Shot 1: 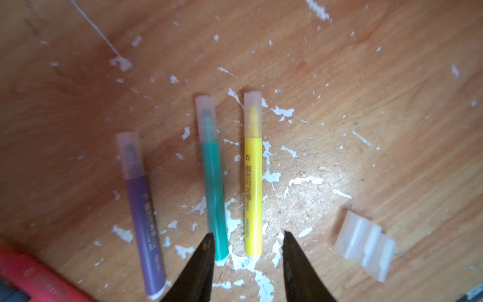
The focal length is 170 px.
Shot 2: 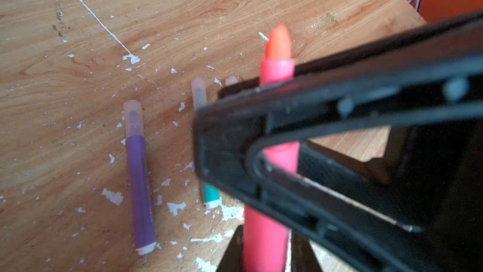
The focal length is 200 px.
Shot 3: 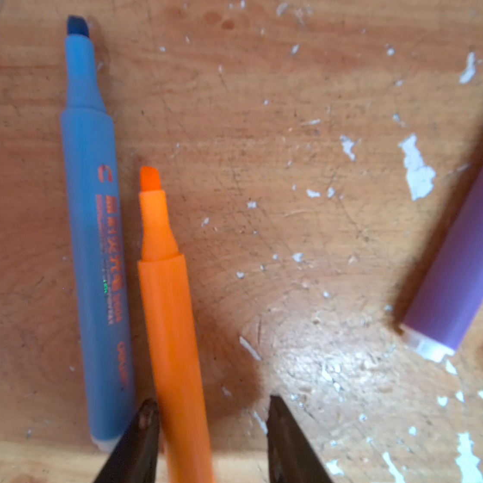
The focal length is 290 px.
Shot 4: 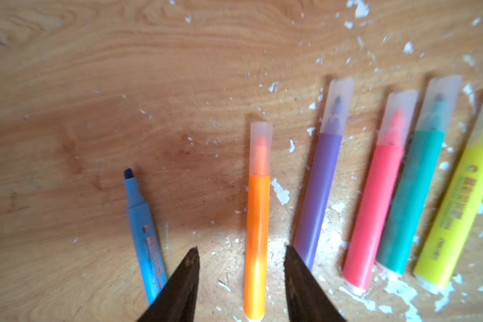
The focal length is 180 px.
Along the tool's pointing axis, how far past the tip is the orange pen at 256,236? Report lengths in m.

Around 0.029 meters

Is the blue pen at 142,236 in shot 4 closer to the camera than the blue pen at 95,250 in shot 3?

No

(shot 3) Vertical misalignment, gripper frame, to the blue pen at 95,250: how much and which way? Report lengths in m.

Up 0.049 meters

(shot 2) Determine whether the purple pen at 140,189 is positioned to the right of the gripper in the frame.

No

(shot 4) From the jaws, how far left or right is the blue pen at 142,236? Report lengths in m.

Left 0.067 meters

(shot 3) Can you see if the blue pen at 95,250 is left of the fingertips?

Yes

